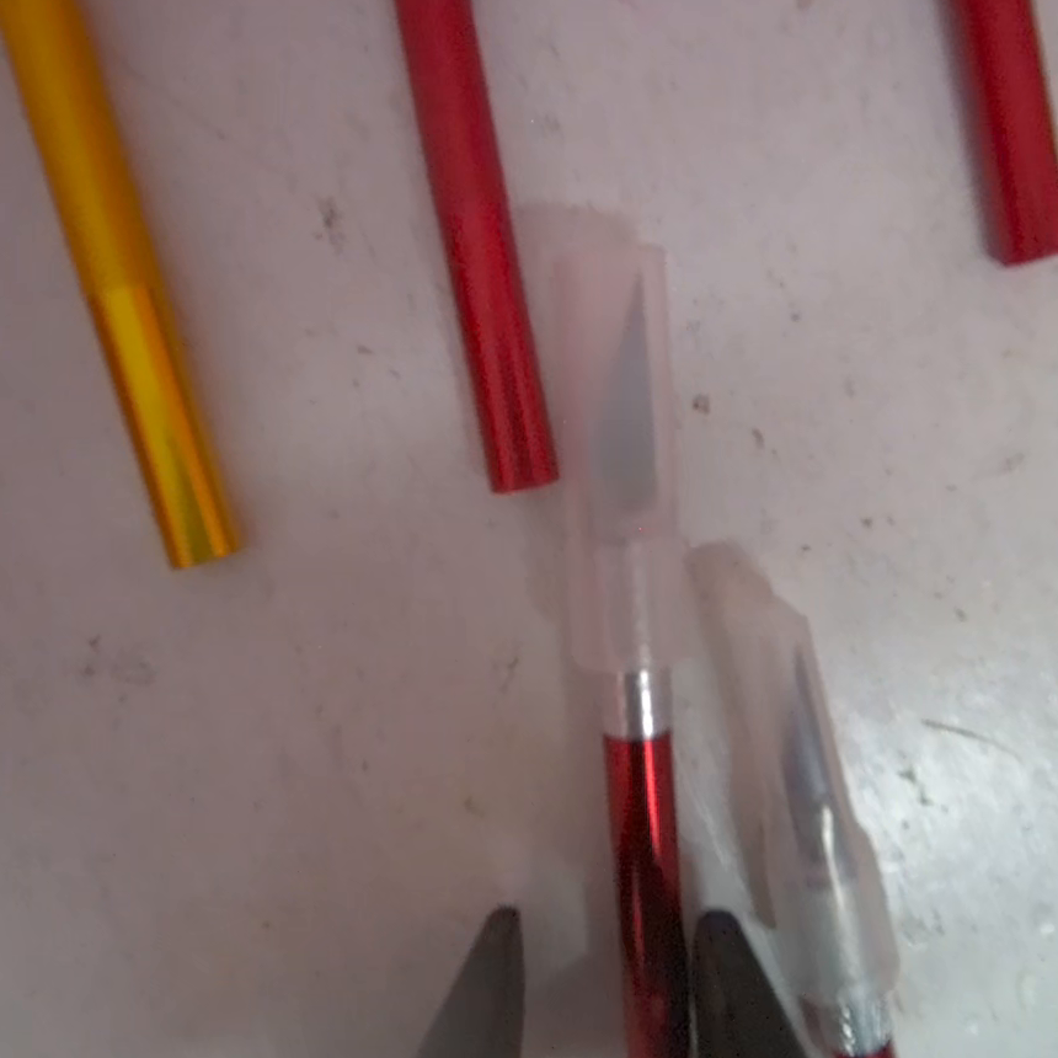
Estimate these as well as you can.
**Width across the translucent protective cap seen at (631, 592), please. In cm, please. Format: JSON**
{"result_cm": 1.2}

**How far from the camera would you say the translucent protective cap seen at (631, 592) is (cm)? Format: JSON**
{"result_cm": 9.1}

